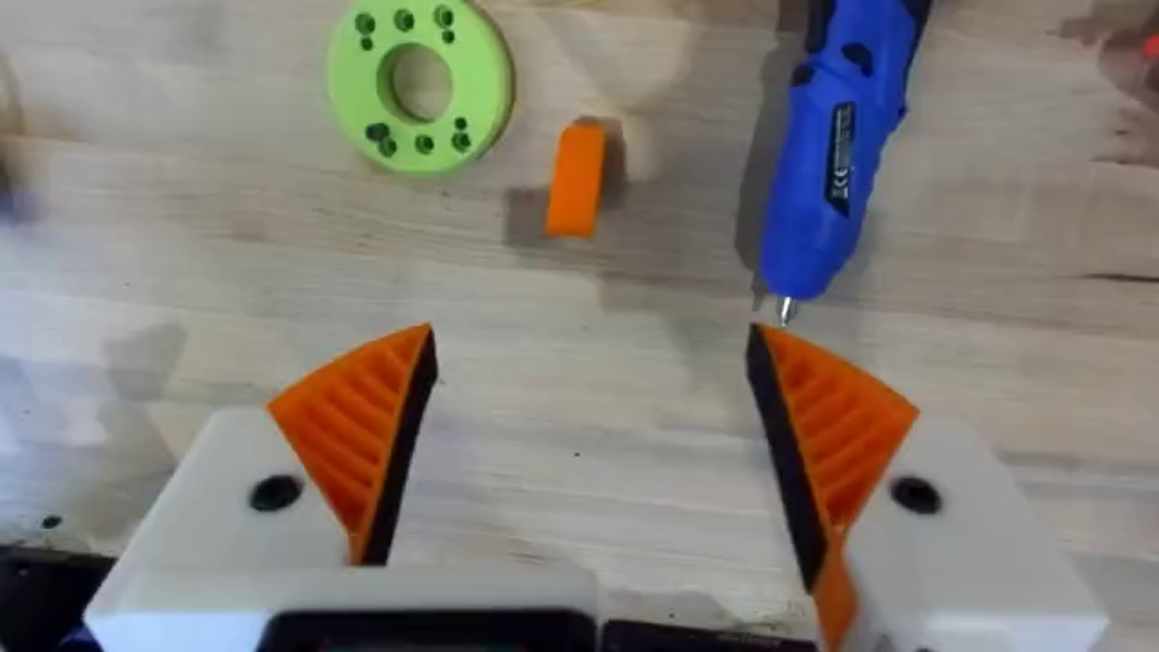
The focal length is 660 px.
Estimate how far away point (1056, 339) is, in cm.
37.0
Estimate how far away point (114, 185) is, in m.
0.37
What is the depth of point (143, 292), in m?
0.39
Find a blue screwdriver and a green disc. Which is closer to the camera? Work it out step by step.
Blue screwdriver: pixel (846, 93), depth ≈ 29.2 cm
Green disc: pixel (417, 145), depth ≈ 33.4 cm
Comparison: 29.2 < 33.4
Closer: blue screwdriver
